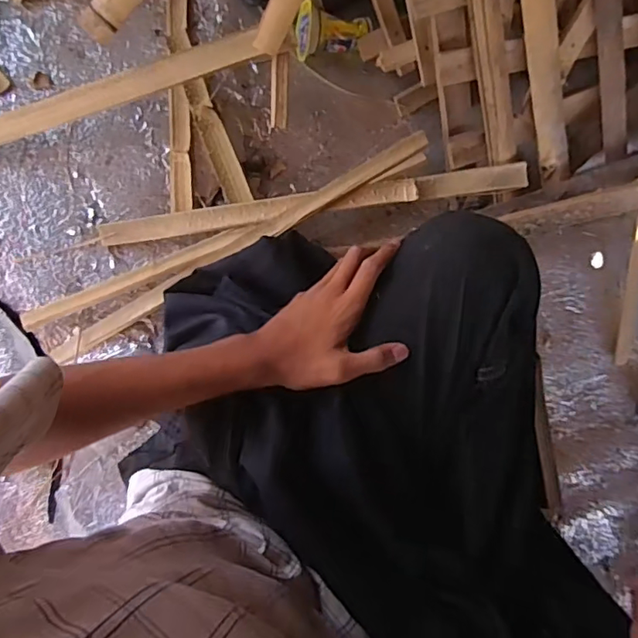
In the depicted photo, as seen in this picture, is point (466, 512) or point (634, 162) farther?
point (634, 162)

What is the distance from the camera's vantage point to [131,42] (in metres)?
0.635

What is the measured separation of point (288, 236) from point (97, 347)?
0.273 m

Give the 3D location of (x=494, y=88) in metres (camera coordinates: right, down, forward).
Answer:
(0.194, -0.261, 0.585)

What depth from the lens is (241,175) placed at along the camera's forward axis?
0.643 metres

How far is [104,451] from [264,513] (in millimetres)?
282

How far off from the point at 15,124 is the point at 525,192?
62.5 centimetres

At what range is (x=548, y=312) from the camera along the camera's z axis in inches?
28.07

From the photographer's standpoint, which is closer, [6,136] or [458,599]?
[458,599]

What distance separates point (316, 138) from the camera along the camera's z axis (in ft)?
2.219

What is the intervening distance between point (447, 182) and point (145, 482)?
47.0 centimetres

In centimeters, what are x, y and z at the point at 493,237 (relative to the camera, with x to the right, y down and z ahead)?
(15.3, -7.7, 48.3)

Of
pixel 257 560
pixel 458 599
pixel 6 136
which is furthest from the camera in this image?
pixel 6 136

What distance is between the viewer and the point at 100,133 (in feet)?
2.107

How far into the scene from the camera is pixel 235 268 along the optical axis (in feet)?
2.000

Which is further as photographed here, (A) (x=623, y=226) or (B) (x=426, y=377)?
(A) (x=623, y=226)

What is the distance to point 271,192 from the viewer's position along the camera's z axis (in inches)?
26.71

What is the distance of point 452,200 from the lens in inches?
26.60

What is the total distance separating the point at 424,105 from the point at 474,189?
0.138 meters

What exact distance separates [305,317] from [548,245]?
0.365m

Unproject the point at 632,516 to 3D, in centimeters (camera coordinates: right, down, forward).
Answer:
(39.0, 23.8, 74.8)

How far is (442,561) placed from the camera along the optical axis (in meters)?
0.536

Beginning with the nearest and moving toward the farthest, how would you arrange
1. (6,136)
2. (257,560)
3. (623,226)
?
(257,560) < (6,136) < (623,226)
